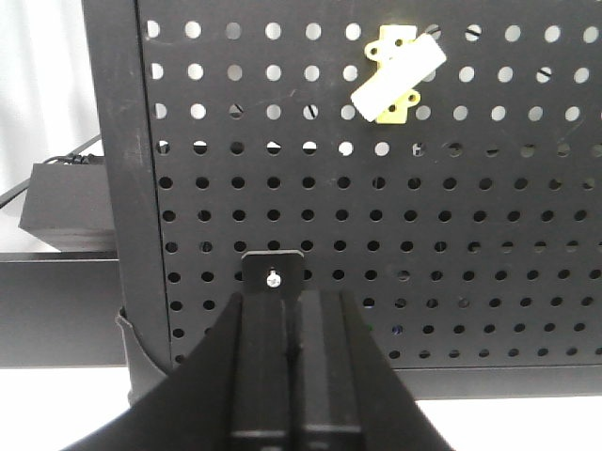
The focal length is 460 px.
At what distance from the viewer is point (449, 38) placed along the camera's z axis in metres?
0.186

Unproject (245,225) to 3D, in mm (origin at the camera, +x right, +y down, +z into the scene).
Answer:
(-21, 9, 211)

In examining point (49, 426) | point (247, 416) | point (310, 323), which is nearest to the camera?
point (247, 416)

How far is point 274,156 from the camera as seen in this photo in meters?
0.199

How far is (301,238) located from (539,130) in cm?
11.3

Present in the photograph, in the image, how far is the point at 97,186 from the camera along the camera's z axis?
0.265 m

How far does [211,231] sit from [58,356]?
0.137m

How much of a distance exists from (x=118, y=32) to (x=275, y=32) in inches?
2.38

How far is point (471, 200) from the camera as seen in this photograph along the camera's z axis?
209 mm

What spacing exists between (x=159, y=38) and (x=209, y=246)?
3.63 inches

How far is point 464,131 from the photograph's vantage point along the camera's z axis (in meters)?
0.201

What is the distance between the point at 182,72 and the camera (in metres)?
0.186

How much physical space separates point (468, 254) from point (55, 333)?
0.226 meters

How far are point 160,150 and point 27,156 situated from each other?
86.2cm

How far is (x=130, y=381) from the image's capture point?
24.1 centimetres

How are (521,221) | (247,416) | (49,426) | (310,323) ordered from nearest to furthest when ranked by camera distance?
1. (247,416)
2. (310,323)
3. (521,221)
4. (49,426)

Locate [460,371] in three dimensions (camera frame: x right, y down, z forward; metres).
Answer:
(0.089, 0.087, 0.245)

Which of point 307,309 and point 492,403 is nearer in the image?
point 307,309

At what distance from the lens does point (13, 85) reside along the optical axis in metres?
0.881

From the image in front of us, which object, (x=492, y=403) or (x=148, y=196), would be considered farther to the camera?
(x=492, y=403)

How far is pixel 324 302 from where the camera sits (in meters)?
0.101

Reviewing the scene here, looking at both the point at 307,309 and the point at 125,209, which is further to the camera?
the point at 125,209

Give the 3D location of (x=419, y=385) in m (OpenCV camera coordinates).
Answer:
(0.069, 0.096, 0.247)
